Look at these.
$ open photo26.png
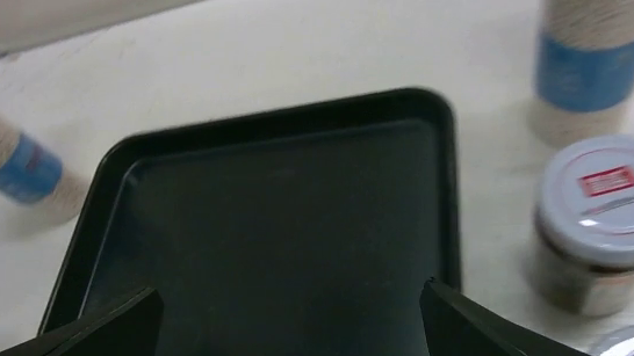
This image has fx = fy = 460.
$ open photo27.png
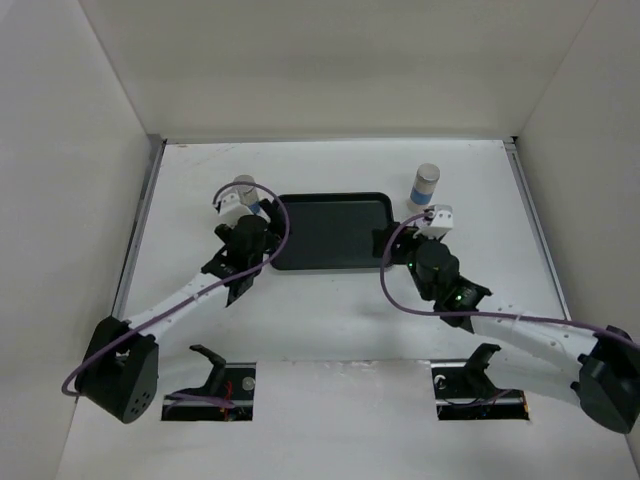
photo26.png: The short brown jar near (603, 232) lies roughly 14.2 cm from the fingertips.
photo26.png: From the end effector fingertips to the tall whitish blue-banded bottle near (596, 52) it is 21.9 cm.
